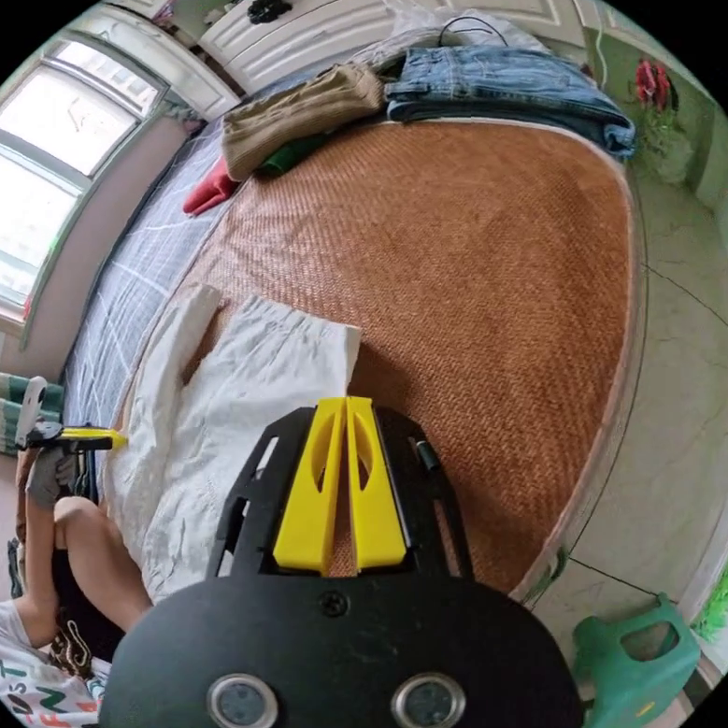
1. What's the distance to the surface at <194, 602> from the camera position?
3.3 cm
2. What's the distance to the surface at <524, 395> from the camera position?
15.8 cm
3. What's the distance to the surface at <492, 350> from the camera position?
17.7 cm
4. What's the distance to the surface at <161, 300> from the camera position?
45.9 cm
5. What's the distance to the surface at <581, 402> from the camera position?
14.3 cm
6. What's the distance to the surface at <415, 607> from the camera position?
3.7 cm
